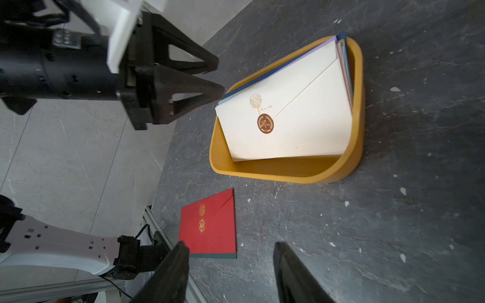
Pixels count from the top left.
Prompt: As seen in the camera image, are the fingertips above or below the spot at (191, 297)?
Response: The fingertips appear above the spot at (191, 297) in the camera image.

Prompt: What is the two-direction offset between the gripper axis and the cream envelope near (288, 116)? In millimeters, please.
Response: Go 71 mm to the right and 27 mm up.

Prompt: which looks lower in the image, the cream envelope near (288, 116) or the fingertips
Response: The fingertips are lower in the image.

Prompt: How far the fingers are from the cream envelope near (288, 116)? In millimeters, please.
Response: Around 175 mm to the cream envelope near (288, 116).

